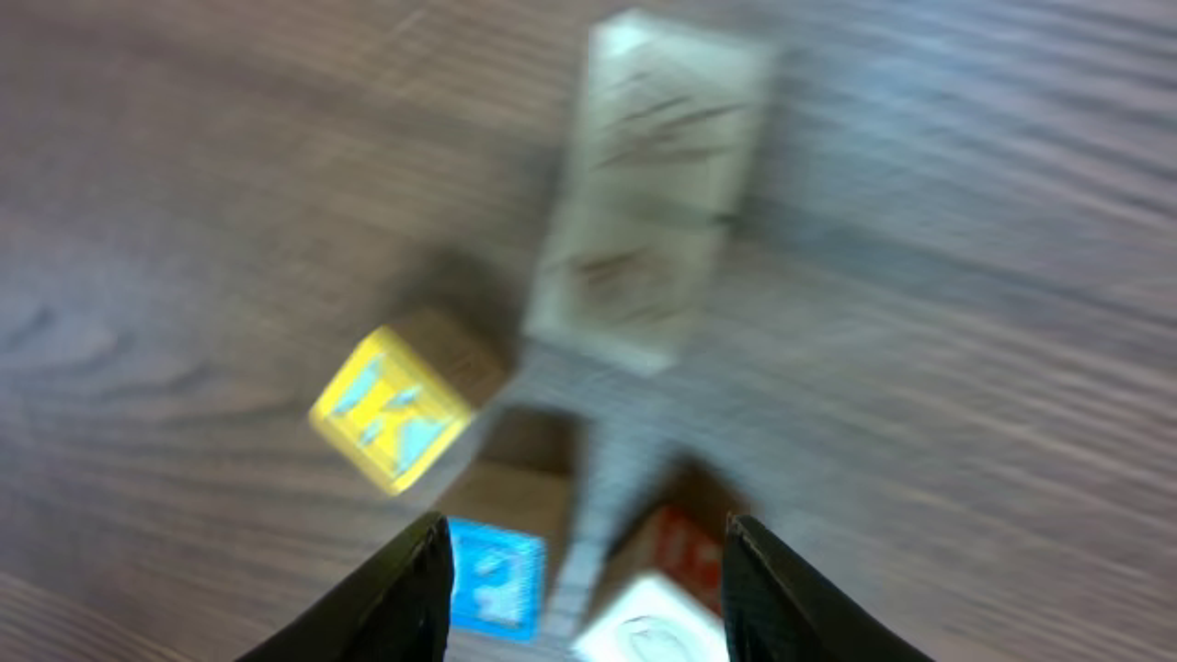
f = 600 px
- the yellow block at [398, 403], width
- 40 millimeters
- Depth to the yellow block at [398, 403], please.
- 135 millimeters
